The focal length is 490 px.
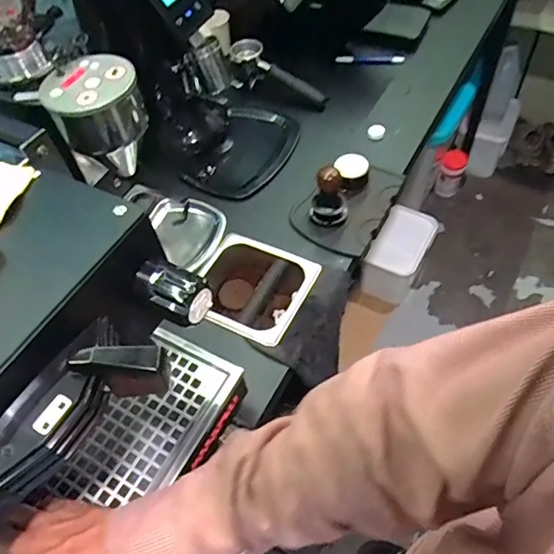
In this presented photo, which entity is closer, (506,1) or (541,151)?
(506,1)

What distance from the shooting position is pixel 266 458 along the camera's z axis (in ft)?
1.259

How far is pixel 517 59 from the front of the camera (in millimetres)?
1872

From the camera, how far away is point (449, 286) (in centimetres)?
199.6

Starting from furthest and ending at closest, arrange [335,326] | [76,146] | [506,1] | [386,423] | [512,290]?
[512,290] > [506,1] > [335,326] > [76,146] > [386,423]

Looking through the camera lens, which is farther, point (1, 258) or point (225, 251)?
point (225, 251)

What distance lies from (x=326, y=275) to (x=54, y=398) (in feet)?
1.668

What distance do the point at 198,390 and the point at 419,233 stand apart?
4.635ft

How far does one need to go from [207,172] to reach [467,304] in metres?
1.407

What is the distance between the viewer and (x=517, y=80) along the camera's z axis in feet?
6.842

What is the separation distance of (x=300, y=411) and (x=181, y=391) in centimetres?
22.7

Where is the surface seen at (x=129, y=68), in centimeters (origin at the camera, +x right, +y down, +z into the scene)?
(-18.9, -26.7, 62.8)

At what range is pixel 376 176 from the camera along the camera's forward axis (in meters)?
0.860

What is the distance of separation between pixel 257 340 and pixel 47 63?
47.8 centimetres

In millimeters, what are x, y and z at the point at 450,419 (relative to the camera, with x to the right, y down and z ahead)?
(109, 90, 309)

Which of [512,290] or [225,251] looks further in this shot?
[512,290]

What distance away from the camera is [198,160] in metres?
0.968

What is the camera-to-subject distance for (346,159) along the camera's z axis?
86.4 centimetres

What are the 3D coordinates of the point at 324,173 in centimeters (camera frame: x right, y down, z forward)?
(7.5, -16.1, 76.6)

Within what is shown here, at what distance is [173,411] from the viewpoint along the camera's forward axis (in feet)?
1.876

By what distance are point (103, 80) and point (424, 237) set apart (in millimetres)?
1434

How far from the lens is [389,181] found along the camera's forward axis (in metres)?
0.866

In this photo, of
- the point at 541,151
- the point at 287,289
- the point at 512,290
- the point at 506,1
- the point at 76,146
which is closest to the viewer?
the point at 76,146
